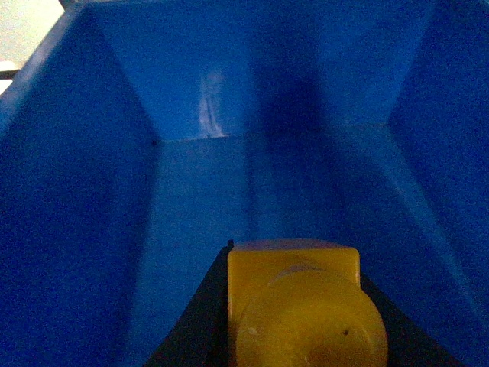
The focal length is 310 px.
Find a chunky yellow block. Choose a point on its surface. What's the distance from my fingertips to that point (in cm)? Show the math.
Where the fingertips would meet: pixel (276, 260), depth ≈ 10.0 cm
Chunky yellow block: pixel (299, 310), depth ≈ 6.2 cm
Ahead = object depth − fingertip depth = 6.2 − 10.0 = -3.8 cm
Right of the fingertips ≈ 0.1 cm
Down from the fingertips ≈ 0.1 cm
Distance = √(ahead² + right² + down²) = √((-3.8)² + 0.1² + 0.1²) = 3.8 cm
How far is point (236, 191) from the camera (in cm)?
35.3
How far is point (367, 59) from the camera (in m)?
0.334
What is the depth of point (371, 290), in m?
0.072
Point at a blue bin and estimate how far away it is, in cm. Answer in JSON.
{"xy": [170, 129], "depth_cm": 39.7}
